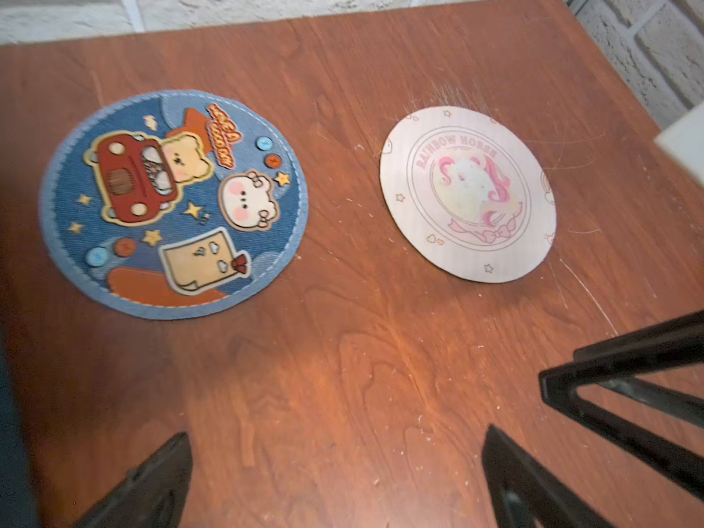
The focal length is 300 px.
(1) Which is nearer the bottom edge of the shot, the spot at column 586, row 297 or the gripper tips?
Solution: The gripper tips
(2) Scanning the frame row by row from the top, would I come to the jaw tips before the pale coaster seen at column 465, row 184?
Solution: No
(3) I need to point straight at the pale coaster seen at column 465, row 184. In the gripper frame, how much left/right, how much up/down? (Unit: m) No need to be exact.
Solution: 0.12 m to the right; 0.03 m up
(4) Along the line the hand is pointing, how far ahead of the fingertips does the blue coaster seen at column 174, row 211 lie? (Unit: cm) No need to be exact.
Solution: ~15 cm
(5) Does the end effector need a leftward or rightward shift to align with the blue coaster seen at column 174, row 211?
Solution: Left
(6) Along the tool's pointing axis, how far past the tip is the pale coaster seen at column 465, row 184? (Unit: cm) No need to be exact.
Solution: ~22 cm
